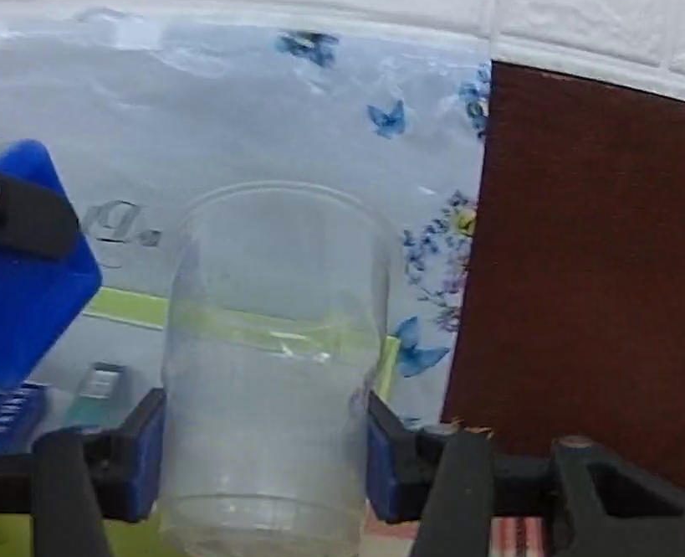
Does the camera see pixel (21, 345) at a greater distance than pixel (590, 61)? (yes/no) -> No
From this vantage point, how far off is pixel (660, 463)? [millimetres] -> Approx. 362 mm
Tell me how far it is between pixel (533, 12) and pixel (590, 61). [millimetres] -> Approx. 41 mm
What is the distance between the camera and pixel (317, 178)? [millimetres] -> Approx. 324 mm
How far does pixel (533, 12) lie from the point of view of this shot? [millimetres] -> Approx. 300 mm
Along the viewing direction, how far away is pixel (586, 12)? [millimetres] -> Approx. 296 mm
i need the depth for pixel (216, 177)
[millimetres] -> Approx. 330 mm
